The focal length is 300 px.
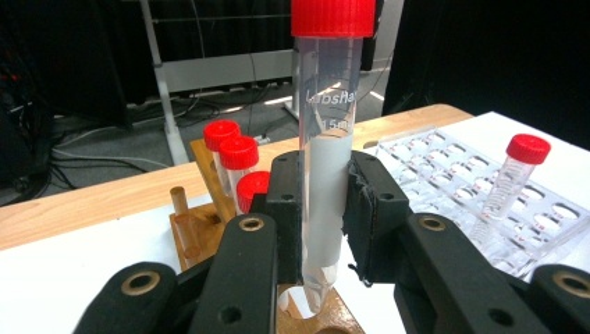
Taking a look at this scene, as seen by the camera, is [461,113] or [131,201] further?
[461,113]

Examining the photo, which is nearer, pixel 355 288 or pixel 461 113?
pixel 355 288

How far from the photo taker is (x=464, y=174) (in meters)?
0.26

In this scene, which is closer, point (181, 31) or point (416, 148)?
point (416, 148)

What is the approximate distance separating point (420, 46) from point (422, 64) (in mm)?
83

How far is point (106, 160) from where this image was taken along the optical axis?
1.45 meters

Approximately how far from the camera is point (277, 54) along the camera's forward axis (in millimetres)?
1683

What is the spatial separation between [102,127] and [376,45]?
84.36 inches

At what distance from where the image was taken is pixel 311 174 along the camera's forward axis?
0.08 m

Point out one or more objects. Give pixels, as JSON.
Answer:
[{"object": "clear test tube", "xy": [324, 118]}]

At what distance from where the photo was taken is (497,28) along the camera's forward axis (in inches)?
41.33

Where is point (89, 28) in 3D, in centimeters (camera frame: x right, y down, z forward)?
(-82.7, -56.1, 120.6)

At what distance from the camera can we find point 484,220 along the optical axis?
213 millimetres

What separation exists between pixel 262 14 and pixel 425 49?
105.2 cm

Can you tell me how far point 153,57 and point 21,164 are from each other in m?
0.67

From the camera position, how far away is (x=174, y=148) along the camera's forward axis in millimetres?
1496

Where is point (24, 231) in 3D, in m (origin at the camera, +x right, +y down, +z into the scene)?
(-0.272, 0.064, 0.302)

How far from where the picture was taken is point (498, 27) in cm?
104.0
